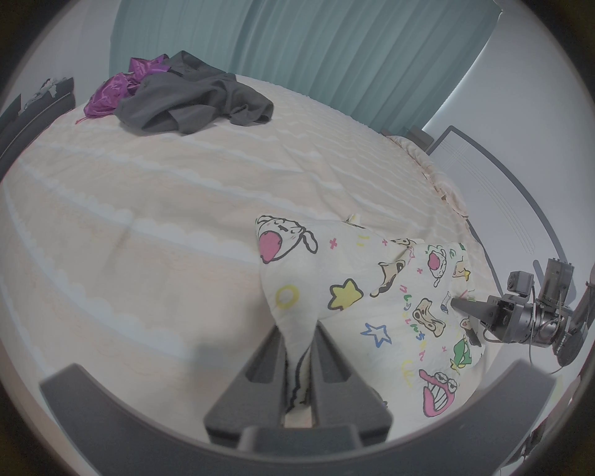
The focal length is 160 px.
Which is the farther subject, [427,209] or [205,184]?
[427,209]

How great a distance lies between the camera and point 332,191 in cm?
22.9

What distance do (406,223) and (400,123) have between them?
65.65 inches

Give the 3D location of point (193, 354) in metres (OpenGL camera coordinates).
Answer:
(-0.065, -0.073, -0.076)

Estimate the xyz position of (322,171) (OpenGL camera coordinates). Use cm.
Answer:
(4.1, 10.9, -25.2)

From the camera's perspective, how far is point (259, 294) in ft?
0.375

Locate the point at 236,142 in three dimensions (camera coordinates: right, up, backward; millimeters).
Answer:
(-95, 152, -222)

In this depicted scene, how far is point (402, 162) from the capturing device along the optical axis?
0.653 metres

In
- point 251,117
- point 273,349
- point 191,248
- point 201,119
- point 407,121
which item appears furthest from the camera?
point 407,121

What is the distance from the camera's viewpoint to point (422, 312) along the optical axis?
0.131 m

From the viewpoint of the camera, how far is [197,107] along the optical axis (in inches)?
7.10

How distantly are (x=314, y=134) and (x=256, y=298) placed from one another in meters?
0.403

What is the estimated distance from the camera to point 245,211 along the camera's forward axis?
6.07 inches

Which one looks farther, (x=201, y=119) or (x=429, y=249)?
(x=201, y=119)

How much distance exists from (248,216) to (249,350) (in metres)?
0.115

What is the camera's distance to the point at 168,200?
12.7cm

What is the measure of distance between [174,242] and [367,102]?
1.669 m

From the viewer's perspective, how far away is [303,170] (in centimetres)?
23.2

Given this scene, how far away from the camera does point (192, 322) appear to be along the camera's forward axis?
8.7cm

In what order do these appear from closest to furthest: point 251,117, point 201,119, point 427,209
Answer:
point 201,119
point 251,117
point 427,209

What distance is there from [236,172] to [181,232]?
0.104m

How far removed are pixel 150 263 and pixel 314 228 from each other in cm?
12.6

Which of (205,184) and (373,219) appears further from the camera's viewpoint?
(373,219)
